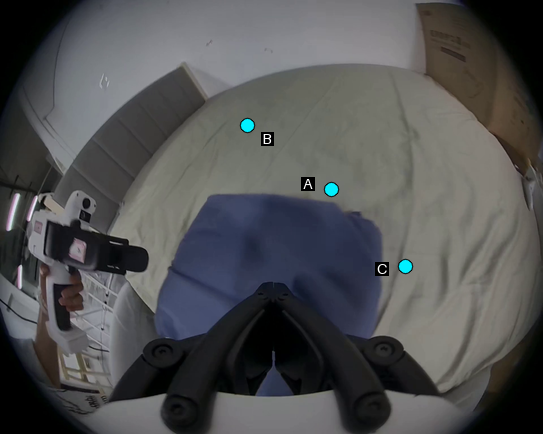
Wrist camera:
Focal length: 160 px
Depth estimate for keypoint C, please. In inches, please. Approximately 4.9 in.
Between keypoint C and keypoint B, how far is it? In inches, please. Approximately 17.2 in.
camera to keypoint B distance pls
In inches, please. Approximately 14.8 in.
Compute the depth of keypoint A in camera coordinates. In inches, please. Approximately 7.9 in.
